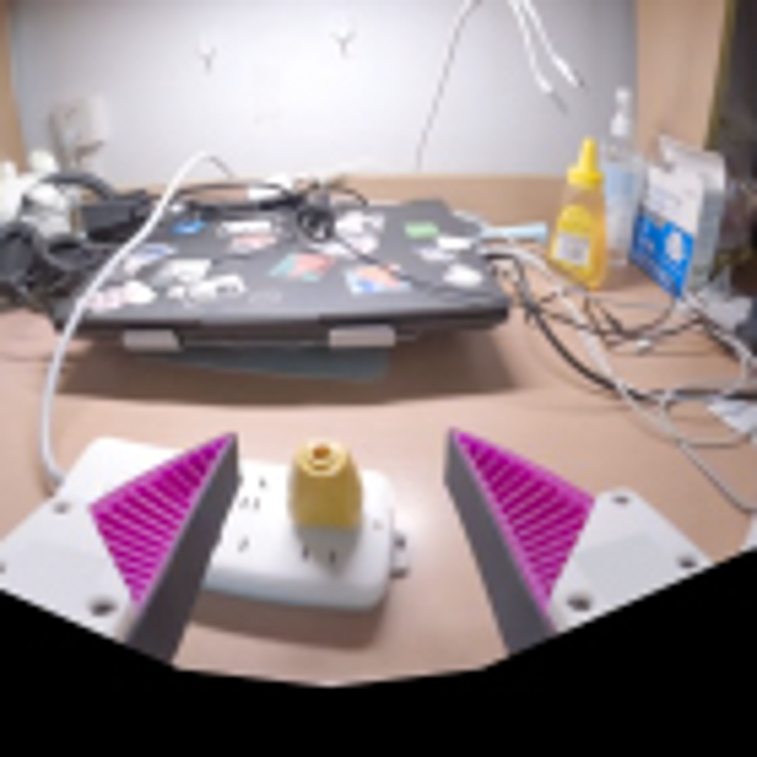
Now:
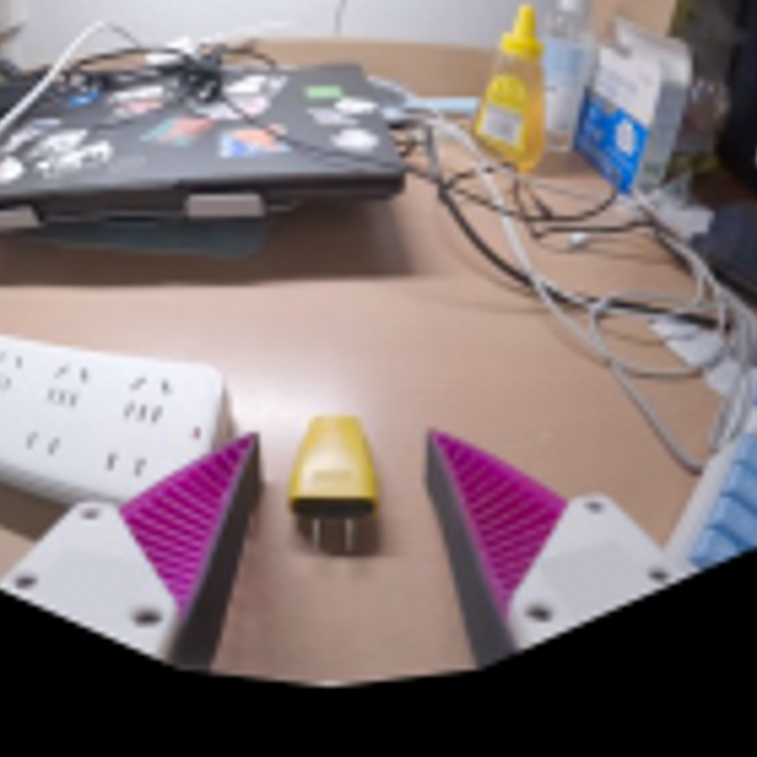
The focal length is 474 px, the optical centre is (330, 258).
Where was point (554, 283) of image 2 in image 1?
[632, 384]
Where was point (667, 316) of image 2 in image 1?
[720, 396]
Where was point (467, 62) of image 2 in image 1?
[534, 190]
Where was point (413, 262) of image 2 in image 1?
[514, 378]
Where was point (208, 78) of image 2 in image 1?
[321, 218]
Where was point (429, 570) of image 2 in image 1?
hidden
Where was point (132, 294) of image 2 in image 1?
[273, 413]
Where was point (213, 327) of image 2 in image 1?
[356, 441]
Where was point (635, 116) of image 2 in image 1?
[682, 226]
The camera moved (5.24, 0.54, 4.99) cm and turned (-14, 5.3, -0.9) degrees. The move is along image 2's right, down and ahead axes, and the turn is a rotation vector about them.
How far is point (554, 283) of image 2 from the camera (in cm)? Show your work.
Same point in image 1: (632, 384)
Lens distortion: too large to triangulate
Depth ≈ 28.5 cm
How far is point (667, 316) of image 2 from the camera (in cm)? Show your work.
Same point in image 1: (720, 396)
Lens distortion: too large to triangulate
Depth ≈ 25.1 cm
